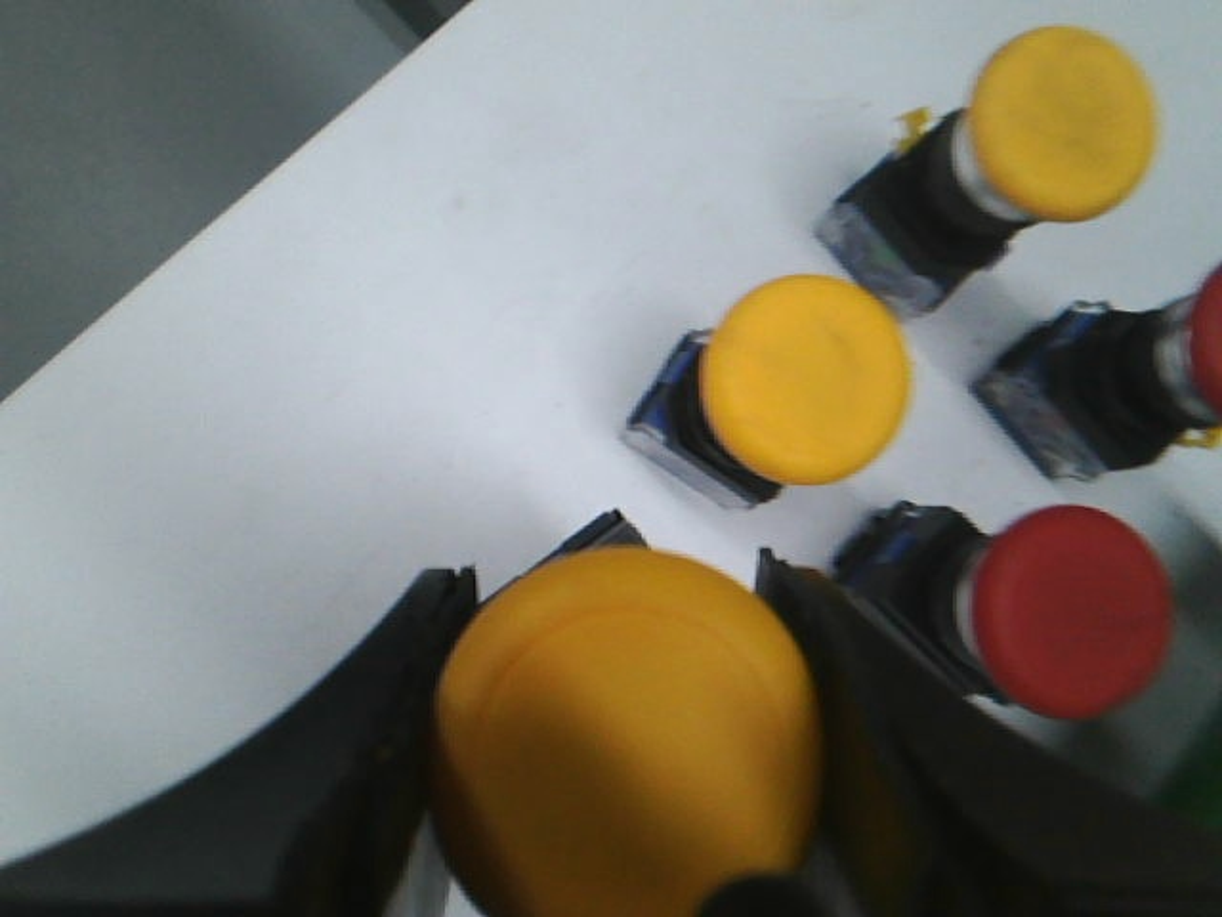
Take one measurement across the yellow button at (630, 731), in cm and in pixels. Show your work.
Real span ≈ 3.9 cm
Endpoints: (438, 731), (818, 731)
Span in the image = 818 − 438 = 380 px
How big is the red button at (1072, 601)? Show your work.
Real span ≈ 3.6 cm
Endpoints: (1072, 507), (1072, 717)
Span in the image = 717 − 507 = 210 px
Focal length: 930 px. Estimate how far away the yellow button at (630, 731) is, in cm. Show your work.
Depth = focal length × real span / span in the image = 930 × 3.9 / 380 = 9.5 cm
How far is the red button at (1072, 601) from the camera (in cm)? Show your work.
Depth = focal length × real span / span in the image = 930 × 3.6 / 210 = 15.9 cm
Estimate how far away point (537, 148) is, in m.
0.24
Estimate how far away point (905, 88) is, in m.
0.26
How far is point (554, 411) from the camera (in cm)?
23.0
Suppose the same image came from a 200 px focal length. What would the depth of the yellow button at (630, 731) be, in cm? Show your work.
Depth = focal length × real span / span in the image = 200 × 3.9 / 380 = 2.1 cm
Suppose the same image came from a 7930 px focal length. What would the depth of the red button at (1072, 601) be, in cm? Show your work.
Depth = focal length × real span / span in the image = 7930 × 3.6 / 210 = 135.9 cm
